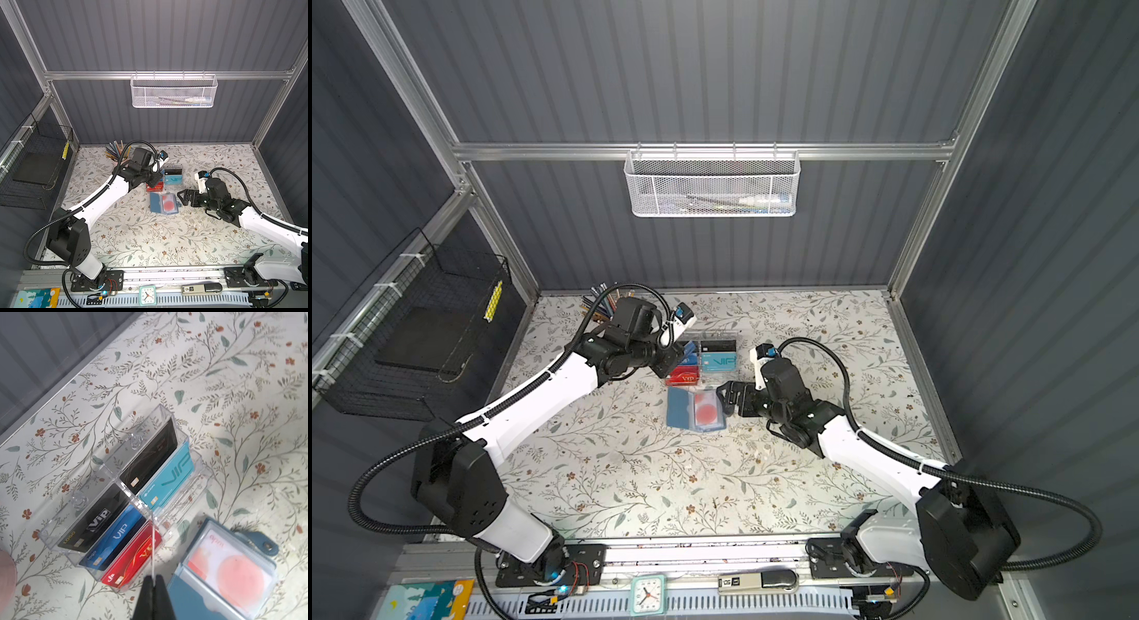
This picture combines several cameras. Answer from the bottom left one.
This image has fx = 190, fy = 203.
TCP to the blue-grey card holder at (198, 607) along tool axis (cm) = 7.0
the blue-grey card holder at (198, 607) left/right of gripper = right
